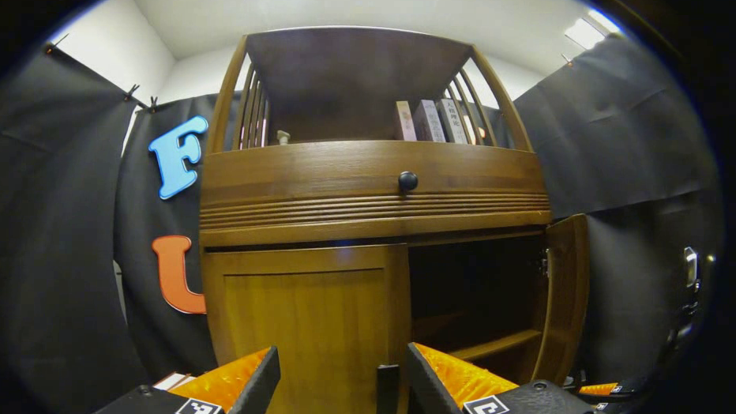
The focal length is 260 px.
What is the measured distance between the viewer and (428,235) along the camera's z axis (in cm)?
32.0

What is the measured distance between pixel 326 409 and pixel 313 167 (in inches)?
15.38

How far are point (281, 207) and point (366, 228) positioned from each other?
0.353ft

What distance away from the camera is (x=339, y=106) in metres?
0.76

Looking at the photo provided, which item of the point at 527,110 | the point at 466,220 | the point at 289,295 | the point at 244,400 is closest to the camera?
the point at 244,400

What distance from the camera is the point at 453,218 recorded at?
12.80 inches

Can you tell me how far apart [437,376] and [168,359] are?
0.94 m

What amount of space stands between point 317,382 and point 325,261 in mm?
195

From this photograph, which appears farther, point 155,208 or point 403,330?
point 155,208

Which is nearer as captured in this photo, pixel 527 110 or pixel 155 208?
pixel 155 208

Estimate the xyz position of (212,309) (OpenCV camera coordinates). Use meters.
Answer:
(-0.192, 0.139, 0.245)

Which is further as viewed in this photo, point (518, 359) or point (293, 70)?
point (293, 70)

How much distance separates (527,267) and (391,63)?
655mm

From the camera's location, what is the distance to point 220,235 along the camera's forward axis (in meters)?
0.27

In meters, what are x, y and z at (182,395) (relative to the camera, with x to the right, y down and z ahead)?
(-0.075, 0.085, 0.052)

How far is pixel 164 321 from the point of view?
0.53m

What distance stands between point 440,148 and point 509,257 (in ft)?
0.96

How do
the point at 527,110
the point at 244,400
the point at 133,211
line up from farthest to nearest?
the point at 527,110 > the point at 133,211 > the point at 244,400

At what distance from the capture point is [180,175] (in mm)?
675

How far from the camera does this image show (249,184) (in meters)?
0.29

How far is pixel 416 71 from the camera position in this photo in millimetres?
636

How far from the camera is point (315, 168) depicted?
31.5 cm

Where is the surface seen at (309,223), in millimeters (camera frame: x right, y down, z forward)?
(-70, 21, 292)
